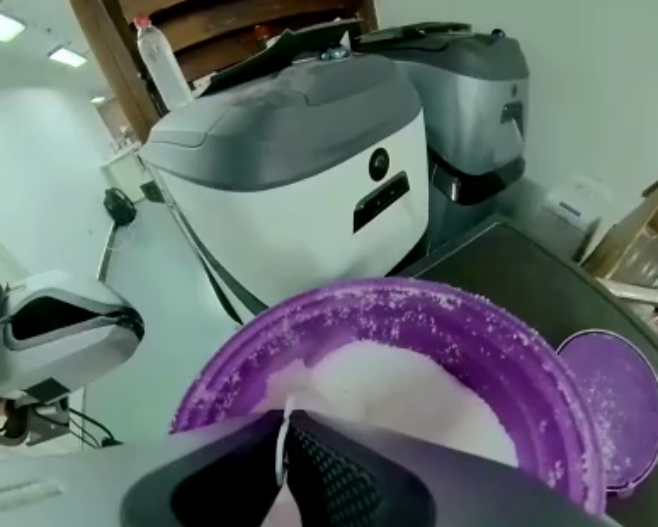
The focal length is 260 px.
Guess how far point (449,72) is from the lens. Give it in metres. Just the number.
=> 0.599
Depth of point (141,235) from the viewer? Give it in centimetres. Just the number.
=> 248.4
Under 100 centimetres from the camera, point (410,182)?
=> Yes
